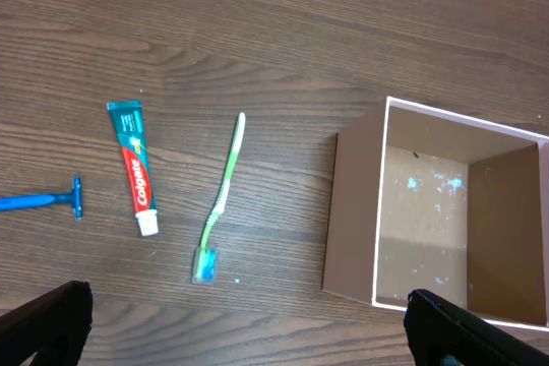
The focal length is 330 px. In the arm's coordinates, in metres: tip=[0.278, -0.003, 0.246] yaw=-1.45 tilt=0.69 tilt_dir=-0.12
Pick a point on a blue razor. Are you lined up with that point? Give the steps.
Blue razor: pixel (20, 202)
Spot straight below the gripper: (198, 267)
Error right in the image ≈ -0.167 m
Error up in the image ≈ 0.059 m
Image right, in the arm's axes = (cos(yaw), sin(yaw)) = (cos(-1.45), sin(-1.45)) = (0.121, -0.993)
Image up, in the arm's axes = (-sin(yaw), cos(yaw)) = (0.993, 0.121)
Move = error right × image right + error up × image up = -0.167 × (0.121, -0.993) + 0.059 × (0.993, 0.121) = (0.038, 0.173) m
New position = tip + move = (0.278, -0.003) + (0.038, 0.173) = (0.316, 0.170) m
Length of the move = √(0.038² + 0.173²) = 0.177 m
Lined up (within 0.02 m)? 0.177 ≥ 0.02, so no
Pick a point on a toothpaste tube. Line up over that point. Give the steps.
Toothpaste tube: pixel (125, 111)
Spot straight below the gripper: (198, 267)
Error right in the image ≈ -0.081 m
Error up in the image ≈ 0.159 m
Image right, in the arm's axes = (cos(yaw), sin(yaw)) = (cos(-1.45), sin(-1.45)) = (0.121, -0.993)
Image up, in the arm's axes = (-sin(yaw), cos(yaw)) = (0.993, 0.121)
Move = error right × image right + error up × image up = -0.081 × (0.121, -0.993) + 0.159 × (0.993, 0.121) = (0.148, 0.100) m
New position = tip + move = (0.278, -0.003) + (0.148, 0.100) = (0.426, 0.097) m
Length of the move = √(0.148² + 0.100²) = 0.179 m
Lined up to begin with (within 0.02 m)? 0.179 ≥ 0.02, so no
